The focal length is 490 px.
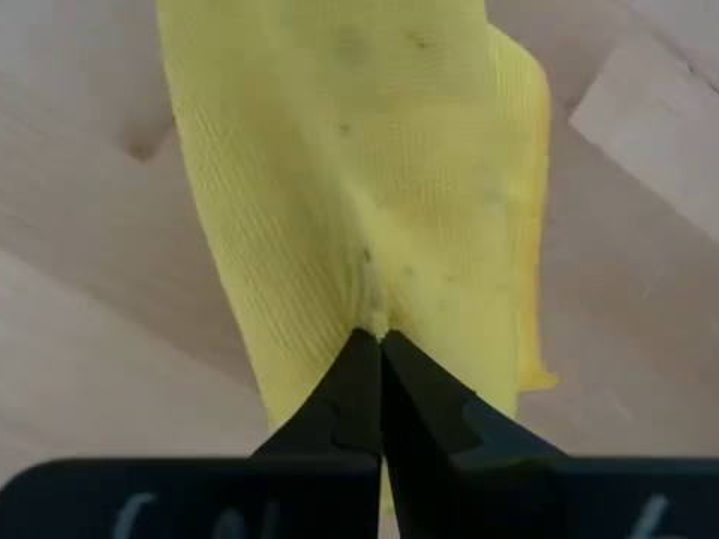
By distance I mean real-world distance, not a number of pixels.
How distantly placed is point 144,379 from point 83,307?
0.03 meters

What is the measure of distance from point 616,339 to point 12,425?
221mm

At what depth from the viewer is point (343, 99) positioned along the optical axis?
4.51 inches

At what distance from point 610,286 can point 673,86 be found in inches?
3.15

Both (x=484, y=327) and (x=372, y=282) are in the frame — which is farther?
(x=484, y=327)

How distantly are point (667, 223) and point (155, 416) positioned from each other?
206mm

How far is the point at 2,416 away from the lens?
154mm

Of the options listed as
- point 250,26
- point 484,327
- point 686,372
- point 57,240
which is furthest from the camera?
point 686,372

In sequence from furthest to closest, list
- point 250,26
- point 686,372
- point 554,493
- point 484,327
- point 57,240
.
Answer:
point 686,372
point 57,240
point 484,327
point 250,26
point 554,493

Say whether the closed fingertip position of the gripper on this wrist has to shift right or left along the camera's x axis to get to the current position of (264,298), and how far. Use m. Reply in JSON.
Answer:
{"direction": "left", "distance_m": 0.029}

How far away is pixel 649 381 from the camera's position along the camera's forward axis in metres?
0.20

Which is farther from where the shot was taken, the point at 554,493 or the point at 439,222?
the point at 439,222

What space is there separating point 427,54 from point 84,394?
5.86 inches

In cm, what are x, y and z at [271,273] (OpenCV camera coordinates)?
(-2.0, 0.1, 11.3)

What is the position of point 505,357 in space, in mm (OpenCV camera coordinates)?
(42, 25, 141)

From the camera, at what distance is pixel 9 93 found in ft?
0.47

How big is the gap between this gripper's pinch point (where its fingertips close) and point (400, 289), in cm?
1.5

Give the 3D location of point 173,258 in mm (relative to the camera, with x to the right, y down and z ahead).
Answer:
(-62, -4, 160)

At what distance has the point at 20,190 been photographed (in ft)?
0.48

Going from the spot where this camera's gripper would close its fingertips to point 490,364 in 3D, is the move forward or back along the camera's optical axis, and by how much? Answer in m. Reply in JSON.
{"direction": "forward", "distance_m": 0.026}

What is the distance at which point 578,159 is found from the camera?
18.5cm

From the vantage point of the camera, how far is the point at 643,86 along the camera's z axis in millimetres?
187

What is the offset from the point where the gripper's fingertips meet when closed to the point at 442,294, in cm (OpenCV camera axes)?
(1.4, -1.3, 1.3)

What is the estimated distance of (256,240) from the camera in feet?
0.37

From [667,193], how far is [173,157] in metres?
0.18

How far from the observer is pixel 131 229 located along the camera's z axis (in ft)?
0.51

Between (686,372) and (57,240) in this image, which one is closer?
(57,240)
